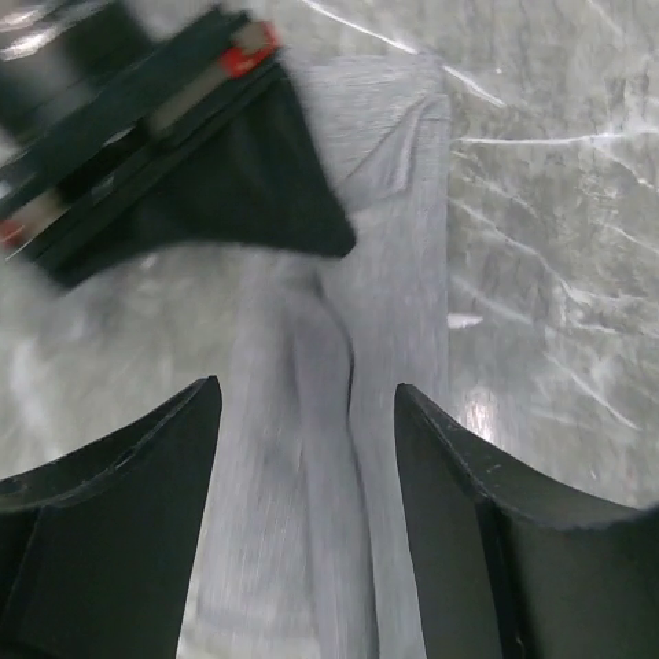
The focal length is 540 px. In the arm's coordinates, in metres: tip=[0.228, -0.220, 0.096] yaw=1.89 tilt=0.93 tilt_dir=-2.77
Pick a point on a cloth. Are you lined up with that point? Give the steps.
Cloth: at (304, 542)
Spot straight below the gripper: (328, 383)
Offset right in the image ≈ -0.010 m
Offset up in the image ≈ -0.071 m
Image right, in the arm's axes = (cos(yaw), sin(yaw)) = (cos(1.89), sin(1.89)) = (-0.314, 0.949)
Image up, in the arm's axes = (-sin(yaw), cos(yaw)) = (-0.949, -0.314)
Move = offset right · image right + offset up · image up = -0.010 · (-0.314, 0.949) + (-0.071) · (-0.949, -0.314) = (0.071, 0.013) m
New position = tip + move = (0.228, -0.220) + (0.071, 0.013) = (0.299, -0.207) m
Length of the move = √(0.071² + 0.013²) = 0.072 m
Lined up (within 0.02 m)? 0.072 ≥ 0.02, so no
